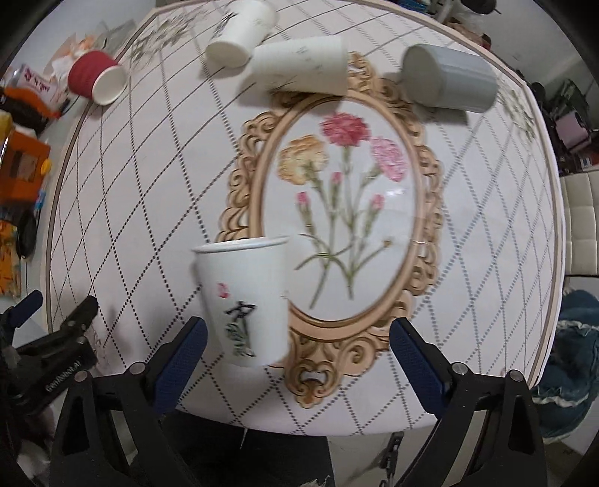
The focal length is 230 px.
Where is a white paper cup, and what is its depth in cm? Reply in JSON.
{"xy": [242, 274], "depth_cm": 13.3}
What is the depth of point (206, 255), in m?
0.133
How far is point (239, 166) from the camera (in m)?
0.203
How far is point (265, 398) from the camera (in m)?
0.199
